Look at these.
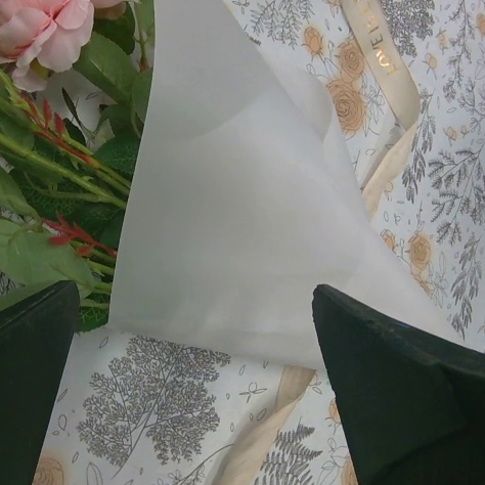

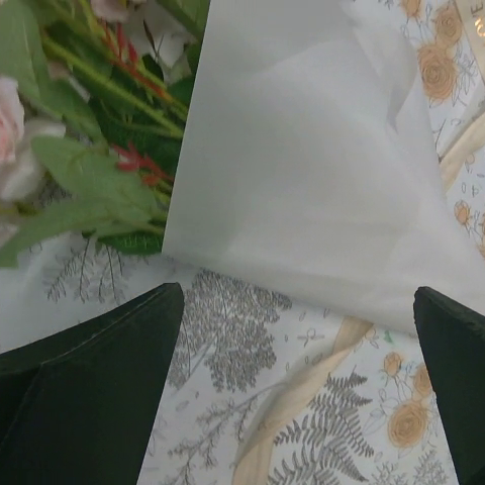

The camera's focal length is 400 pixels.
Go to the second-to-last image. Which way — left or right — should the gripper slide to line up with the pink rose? Left.
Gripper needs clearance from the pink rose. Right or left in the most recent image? Right.
